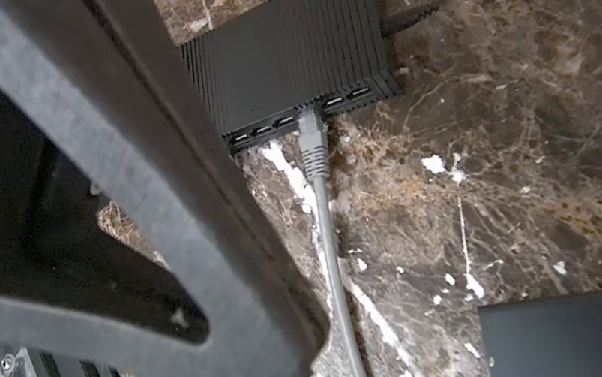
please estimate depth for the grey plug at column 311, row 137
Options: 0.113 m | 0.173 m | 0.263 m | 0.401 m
0.263 m
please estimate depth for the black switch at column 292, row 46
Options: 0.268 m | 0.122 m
0.268 m
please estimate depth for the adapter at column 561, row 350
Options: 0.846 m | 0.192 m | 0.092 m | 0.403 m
0.192 m
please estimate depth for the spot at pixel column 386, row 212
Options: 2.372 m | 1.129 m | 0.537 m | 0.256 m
0.256 m
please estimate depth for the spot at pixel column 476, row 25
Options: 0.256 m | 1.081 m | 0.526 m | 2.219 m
0.256 m
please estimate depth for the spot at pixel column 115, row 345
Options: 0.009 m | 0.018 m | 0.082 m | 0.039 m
0.082 m
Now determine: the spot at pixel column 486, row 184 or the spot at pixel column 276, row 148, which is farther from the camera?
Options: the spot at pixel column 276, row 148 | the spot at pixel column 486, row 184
the spot at pixel column 276, row 148
